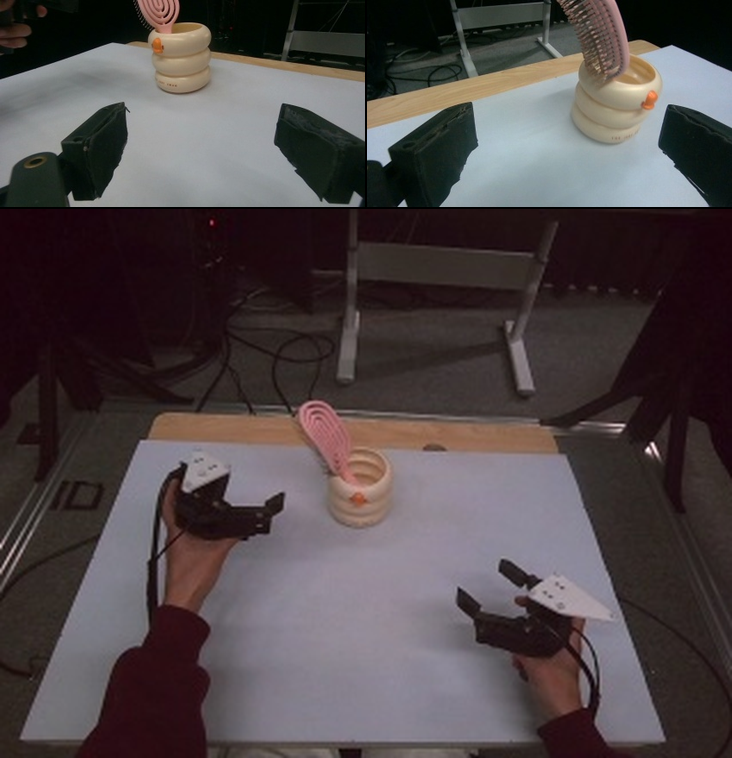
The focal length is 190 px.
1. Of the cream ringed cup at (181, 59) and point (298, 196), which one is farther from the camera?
The cream ringed cup at (181, 59).
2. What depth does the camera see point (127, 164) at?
0.206 metres.
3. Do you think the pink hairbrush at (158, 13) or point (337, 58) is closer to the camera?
The pink hairbrush at (158, 13).
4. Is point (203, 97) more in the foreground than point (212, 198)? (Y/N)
N.
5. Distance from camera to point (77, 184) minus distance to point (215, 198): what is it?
-0.101 metres.
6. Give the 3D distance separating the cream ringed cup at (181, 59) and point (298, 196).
0.218 metres.
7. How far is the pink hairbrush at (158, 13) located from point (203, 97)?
0.151 metres.
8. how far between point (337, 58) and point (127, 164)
2.137 metres.
